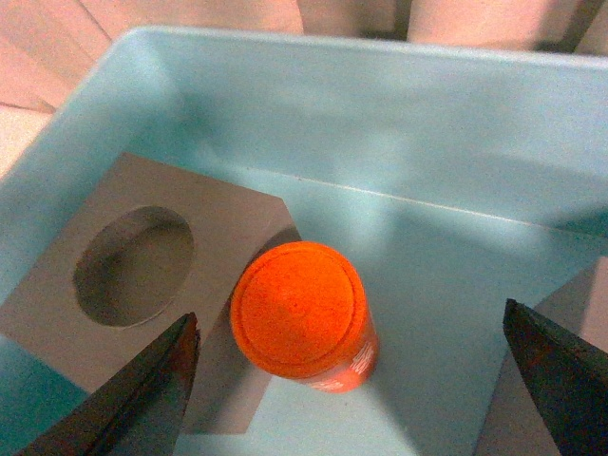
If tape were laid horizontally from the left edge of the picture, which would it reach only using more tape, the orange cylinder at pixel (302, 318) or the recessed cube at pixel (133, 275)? The orange cylinder
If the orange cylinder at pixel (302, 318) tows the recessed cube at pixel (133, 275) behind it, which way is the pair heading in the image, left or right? Right
